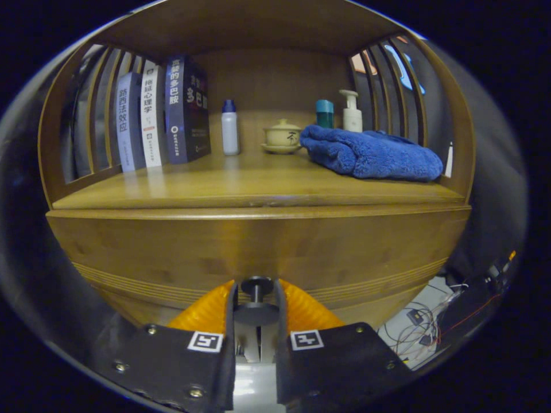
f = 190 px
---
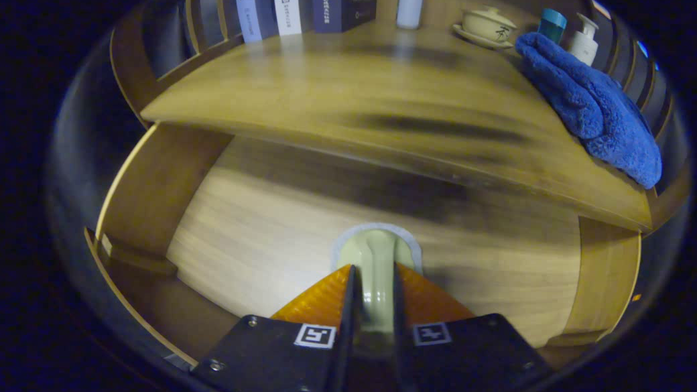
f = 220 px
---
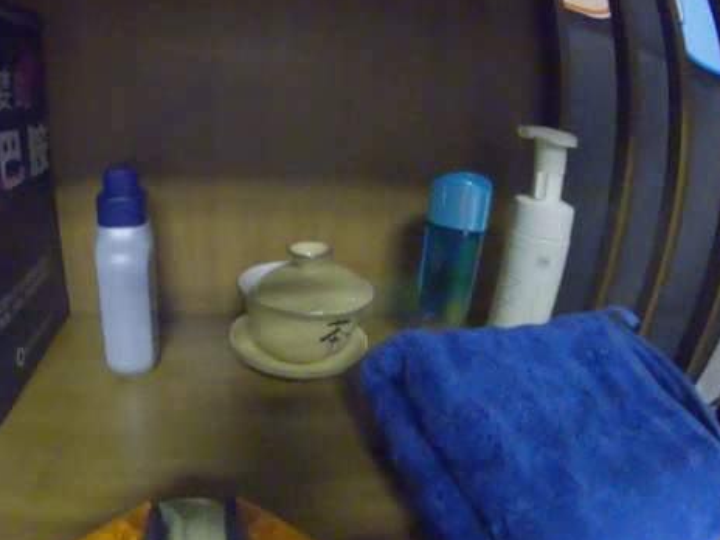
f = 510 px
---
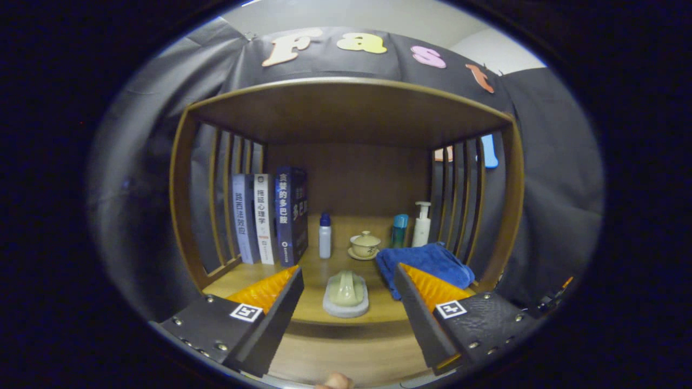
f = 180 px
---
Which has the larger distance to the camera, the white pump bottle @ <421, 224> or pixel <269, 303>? the white pump bottle @ <421, 224>
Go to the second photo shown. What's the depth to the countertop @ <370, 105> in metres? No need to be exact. about 0.10 metres
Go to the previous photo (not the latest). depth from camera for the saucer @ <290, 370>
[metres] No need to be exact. about 0.29 metres
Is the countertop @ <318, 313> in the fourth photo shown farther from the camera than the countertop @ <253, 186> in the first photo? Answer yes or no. yes
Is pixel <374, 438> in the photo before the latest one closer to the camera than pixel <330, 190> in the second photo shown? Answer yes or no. no
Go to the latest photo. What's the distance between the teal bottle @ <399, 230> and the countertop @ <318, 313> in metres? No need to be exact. about 0.31 metres
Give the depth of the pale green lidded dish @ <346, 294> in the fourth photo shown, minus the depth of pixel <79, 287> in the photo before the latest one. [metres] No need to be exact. -0.11 metres
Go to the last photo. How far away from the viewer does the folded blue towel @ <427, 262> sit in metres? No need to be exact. about 0.33 metres
